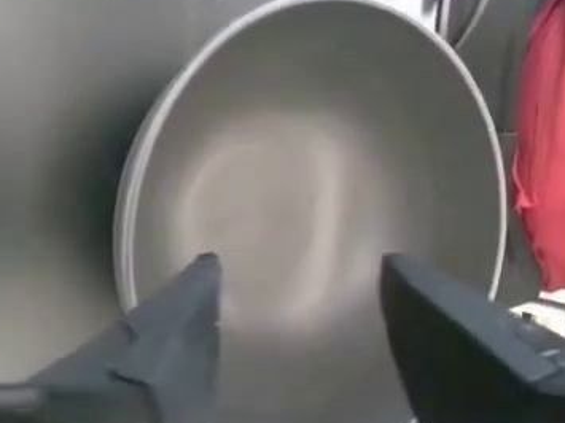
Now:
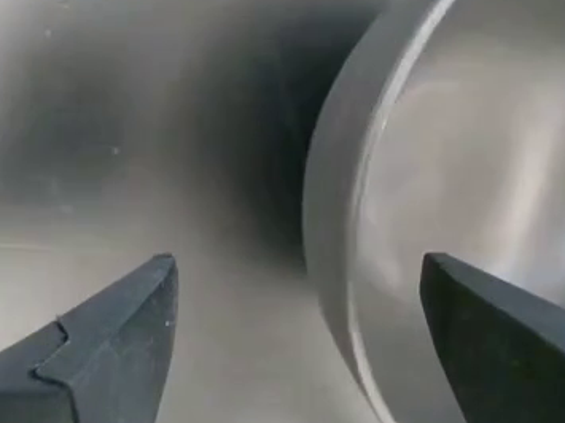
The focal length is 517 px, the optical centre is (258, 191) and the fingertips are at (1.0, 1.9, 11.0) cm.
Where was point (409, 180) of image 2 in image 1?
[234, 223]
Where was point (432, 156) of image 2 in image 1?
[251, 202]
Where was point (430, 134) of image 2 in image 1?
[242, 181]
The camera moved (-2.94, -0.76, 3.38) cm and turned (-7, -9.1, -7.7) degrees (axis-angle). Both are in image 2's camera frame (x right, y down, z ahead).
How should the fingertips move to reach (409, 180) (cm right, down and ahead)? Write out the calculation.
In image 1: (234, 223)
Lens distortion: small
Corrected for the turn = (234, 223) rotated by (7, 9.1, 7.7) degrees = (316, 162)
Shift in x = 316 - 409 = -93 px
Pixels from centre = 316 - 258 = 58 px
Depth = (focal length × move right - pixels from centre × move ahead) / shift = (517 × (-2.94) - 58 × 3.38) / (-93) = (-1519.98 - 196.04) / (-93) = -1716.02 / (-93) = 18.5 cm
Right of the camera = (x - centre x) × depth / focal length = (409 - 258) × 18.5 / 517 = 5.4 cm
Down from the camera = (y - centre y) × depth / focal length = (180 - 191) × 18.5 / 517 = -0.4 cm
Offset = (right, down, depth) - fingertips = (5.4, -0.4, 18.5) - (1.0, 1.9, 11.0) = (4.4, -2.3, 7.5) cm
Between the fingers? no
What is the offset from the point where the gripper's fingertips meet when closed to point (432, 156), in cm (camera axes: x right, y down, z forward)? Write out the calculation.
In image 1: (251, 202)
Lens distortion: small
Corrected for the turn = (251, 202) rotated by (7, 9.1, 7.7) degrees = (337, 143)
Shift in x = 337 - 432 = -95 px
Pixels from centre = 337 - 258 = 79 px
Depth = (focal length × move right - pixels from centre × move ahead) / shift = (517 × (-2.94) - 79 × 3.38) / (-95) = (-1519.98 - 267.02) / (-95) = -1787 / (-95) = 18.8 cm
Right of the camera = (x - centre x) × depth / focal length = (432 - 258) × 18.8 / 517 = 6.3 cm
Down from the camera = (y - centre y) × depth / focal length = (156 - 191) × 18.8 / 517 = -1.3 cm
Offset = (right, down, depth) - fingertips = (6.3, -1.3, 18.8) - (1.0, 1.9, 11.0) = (5.3, -3.2, 7.8) cm
Between the fingers? no
